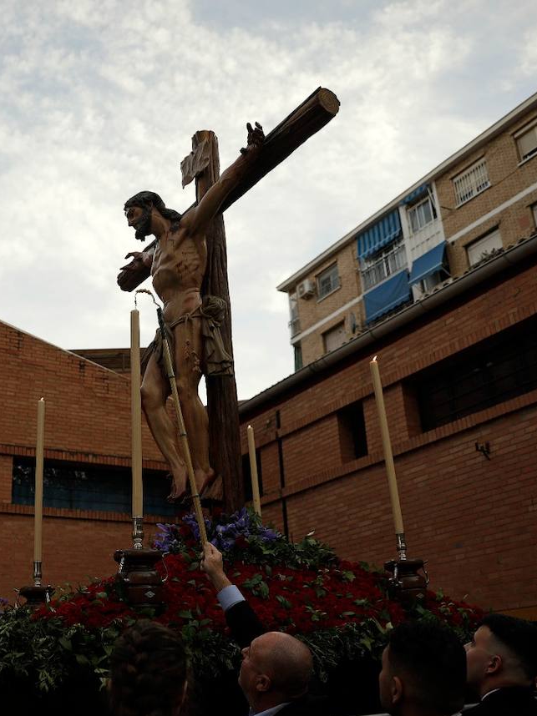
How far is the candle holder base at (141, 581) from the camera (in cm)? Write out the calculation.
Endpoints: (142, 547), (143, 615)
Real size ≈ 31.5 cm
Size in the image = √((143 - 142)² + (615 - 547)²) = 68 px
Focal length ≈ 780 px
Depth = focal length · real size / size in the image = 780 · 31.5 / 68 = 361.3 cm
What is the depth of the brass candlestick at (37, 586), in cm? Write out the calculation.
Endpoints: (35, 560), (35, 605)
Real size ≈ 26.5 cm
Size in the image = 605 - 560 = 45 px
Depth = focal length · real size / size in the image = 780 · 26.5 / 45 = 459.3 cm
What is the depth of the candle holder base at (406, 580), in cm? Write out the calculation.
Endpoints: (407, 558), (407, 608)
Real size ≈ 28.0 cm
Size in the image = 608 - 558 = 50 px
Depth = focal length · real size / size in the image = 780 · 28.0 / 50 = 436.8 cm
